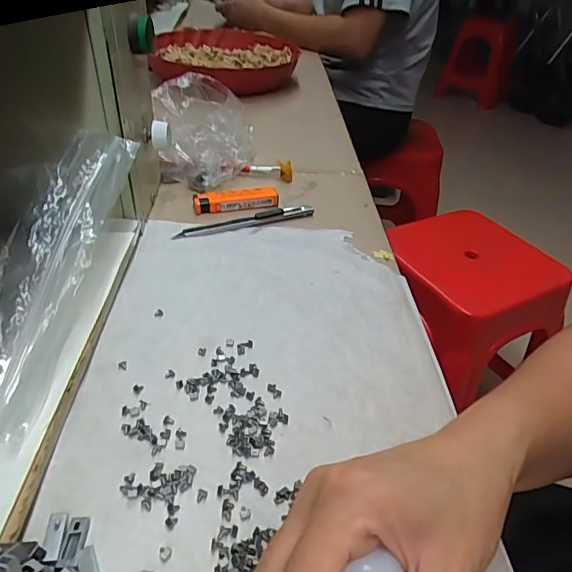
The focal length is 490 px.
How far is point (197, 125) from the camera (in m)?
0.467
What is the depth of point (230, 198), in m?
0.462
